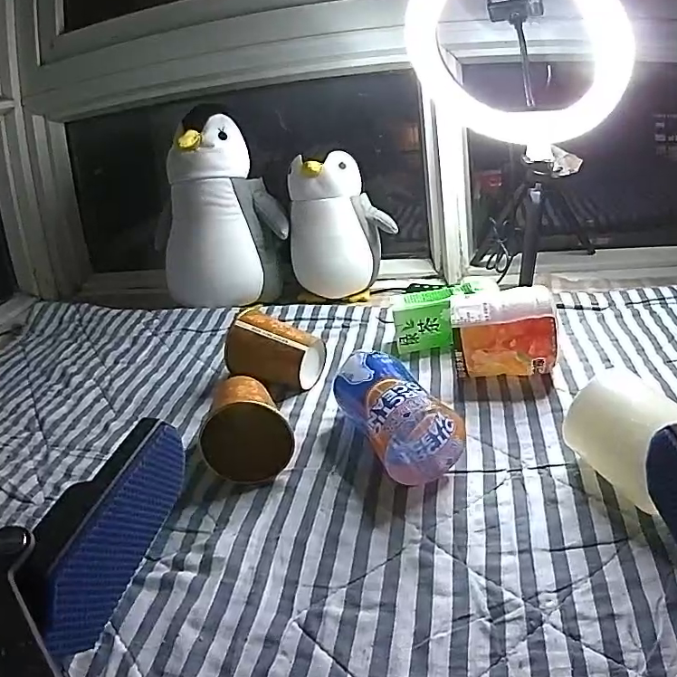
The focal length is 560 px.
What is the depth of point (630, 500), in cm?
35.7
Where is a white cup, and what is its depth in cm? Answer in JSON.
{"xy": [624, 433], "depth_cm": 34.7}
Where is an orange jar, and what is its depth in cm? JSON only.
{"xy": [506, 333], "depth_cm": 50.6}
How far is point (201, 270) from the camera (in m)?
0.748
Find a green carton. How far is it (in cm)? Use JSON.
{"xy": [429, 319], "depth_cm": 59.2}
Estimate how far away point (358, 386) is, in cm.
44.5
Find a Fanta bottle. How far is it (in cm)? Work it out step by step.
Location: (402, 419)
Opposite edges: (369, 444), (424, 389)
Size in the image = sqrt((424 - 369)^2 + (444 - 389)^2) = 78 px
Actual size ≈ 5.9 cm
Depth = focal length * actual size / size in the image = 560 * 5.9 / 78 = 42.4 cm
